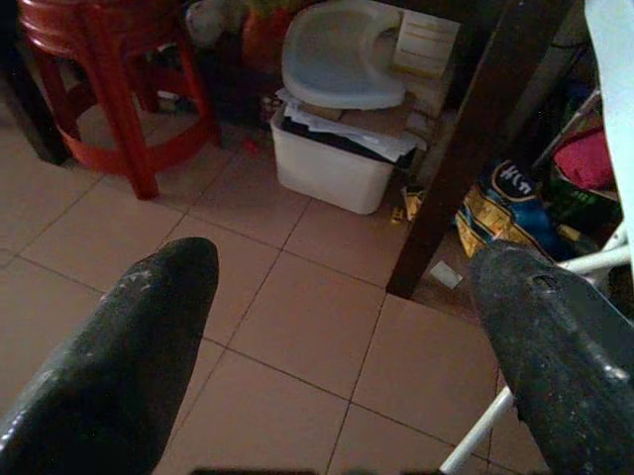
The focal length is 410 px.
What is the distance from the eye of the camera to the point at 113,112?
862mm

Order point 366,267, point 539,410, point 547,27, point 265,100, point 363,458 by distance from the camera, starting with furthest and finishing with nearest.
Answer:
point 265,100 > point 366,267 > point 363,458 > point 547,27 > point 539,410

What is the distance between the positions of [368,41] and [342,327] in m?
0.737

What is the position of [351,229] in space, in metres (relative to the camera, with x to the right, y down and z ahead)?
(0.074, -0.021, 1.046)

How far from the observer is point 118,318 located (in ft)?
0.210

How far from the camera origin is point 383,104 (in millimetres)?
931

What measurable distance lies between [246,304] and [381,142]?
46.8cm

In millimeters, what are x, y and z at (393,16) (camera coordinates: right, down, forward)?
(193, -602, 1093)

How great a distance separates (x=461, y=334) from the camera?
2.931ft

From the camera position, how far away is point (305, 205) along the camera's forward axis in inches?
42.63

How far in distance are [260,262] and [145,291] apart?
0.907 m

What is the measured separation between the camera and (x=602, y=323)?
0.066 m

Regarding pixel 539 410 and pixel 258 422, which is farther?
pixel 258 422

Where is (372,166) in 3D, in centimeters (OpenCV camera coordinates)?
(11.4, -16.0, 91.9)

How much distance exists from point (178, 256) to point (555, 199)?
3.319 ft

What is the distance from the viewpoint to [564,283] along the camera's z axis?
0.248ft

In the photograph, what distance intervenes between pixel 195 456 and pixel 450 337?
0.563 m

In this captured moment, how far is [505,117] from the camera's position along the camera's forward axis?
532 mm

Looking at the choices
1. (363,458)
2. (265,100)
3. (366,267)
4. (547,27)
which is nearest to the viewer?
(547,27)

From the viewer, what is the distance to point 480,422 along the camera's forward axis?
2.325ft

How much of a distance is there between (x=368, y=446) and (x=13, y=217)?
997 millimetres

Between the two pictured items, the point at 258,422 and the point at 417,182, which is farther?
the point at 417,182

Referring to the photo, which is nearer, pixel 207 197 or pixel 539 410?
pixel 539 410
